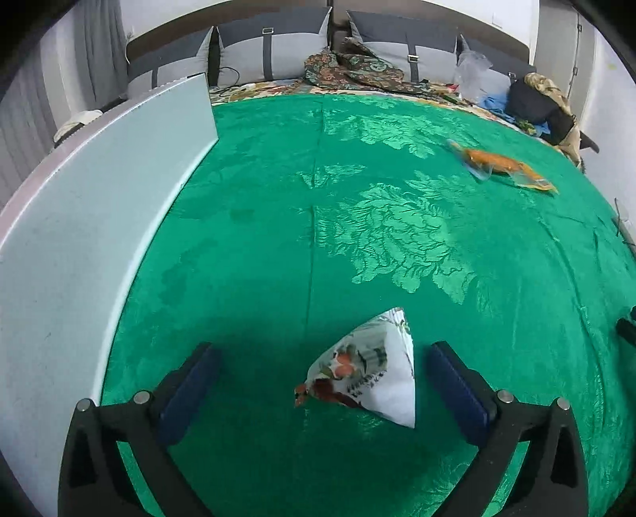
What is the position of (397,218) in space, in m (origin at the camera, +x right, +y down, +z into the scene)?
(0.056, -0.041, 0.171)

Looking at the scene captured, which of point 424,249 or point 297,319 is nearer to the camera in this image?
point 297,319

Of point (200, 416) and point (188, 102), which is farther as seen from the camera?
point (188, 102)

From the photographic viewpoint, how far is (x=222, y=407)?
0.098 m

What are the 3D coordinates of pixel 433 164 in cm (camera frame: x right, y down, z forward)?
(12.0, -11.6, 22.3)

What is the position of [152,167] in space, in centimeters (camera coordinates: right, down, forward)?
(-13.9, -8.7, 15.3)

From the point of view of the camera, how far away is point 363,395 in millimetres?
90

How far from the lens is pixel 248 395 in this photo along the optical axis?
102mm

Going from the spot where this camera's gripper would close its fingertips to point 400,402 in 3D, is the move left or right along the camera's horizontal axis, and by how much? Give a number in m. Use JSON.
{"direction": "right", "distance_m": 0.034}

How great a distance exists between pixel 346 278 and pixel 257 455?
0.105 m

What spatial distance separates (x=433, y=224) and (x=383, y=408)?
0.439ft

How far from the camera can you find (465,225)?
0.551 ft

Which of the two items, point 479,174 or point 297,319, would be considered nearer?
point 297,319

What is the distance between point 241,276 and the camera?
142 mm

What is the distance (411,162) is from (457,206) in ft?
0.250

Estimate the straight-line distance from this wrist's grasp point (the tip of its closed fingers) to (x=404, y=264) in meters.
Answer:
0.068

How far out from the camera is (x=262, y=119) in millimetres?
311

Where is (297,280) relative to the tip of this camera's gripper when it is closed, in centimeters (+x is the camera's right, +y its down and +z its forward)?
(-1.3, -3.1, 0.9)

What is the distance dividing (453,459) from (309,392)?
0.262ft

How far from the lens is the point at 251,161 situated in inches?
8.90

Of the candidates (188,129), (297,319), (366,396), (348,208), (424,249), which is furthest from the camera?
(188,129)

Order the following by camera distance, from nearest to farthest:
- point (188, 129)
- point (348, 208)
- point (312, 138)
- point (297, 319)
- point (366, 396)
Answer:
point (366, 396)
point (297, 319)
point (348, 208)
point (188, 129)
point (312, 138)

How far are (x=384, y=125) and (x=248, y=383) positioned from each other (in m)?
0.341

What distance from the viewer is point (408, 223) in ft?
0.551

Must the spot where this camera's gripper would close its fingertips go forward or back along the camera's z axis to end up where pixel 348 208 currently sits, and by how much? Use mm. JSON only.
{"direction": "forward", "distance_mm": 46}

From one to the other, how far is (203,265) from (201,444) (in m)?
0.109

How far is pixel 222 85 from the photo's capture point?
2.835 ft
